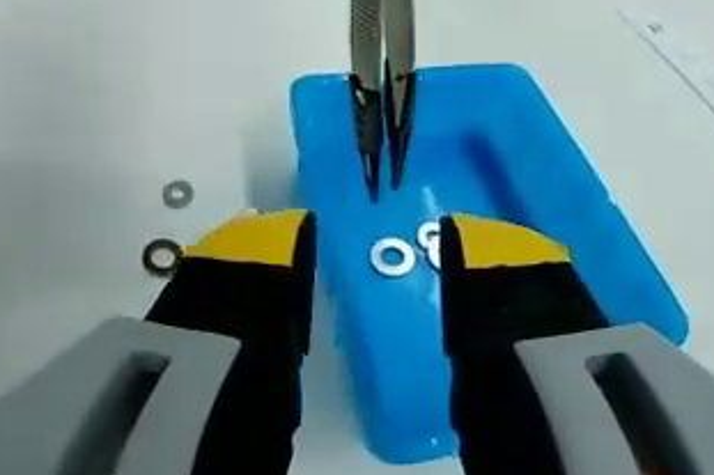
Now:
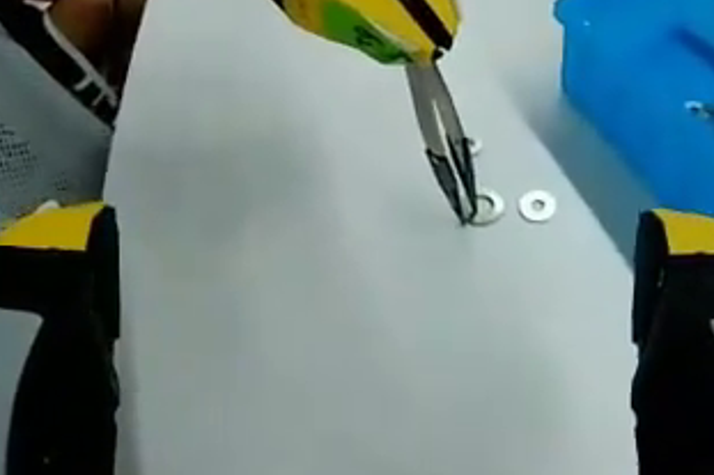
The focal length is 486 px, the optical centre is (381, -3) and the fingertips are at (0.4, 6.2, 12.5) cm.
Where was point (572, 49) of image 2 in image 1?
[300, 137]
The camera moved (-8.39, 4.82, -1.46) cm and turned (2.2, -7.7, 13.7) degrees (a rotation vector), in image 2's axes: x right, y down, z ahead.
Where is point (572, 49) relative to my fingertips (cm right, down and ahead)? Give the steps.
Same point in image 1: (300, 137)
Lens distortion: too large to triangulate
Estimated depth ≈ 22.2 cm
Right of the camera ≈ 9.3 cm
Down from the camera ≈ 2.5 cm
Offset = (right, down, depth) - fingertips = (9.3, 2.5, 22.2) - (0.4, 6.2, 12.5) = (8.9, -3.7, 9.7) cm
Between the fingers? no
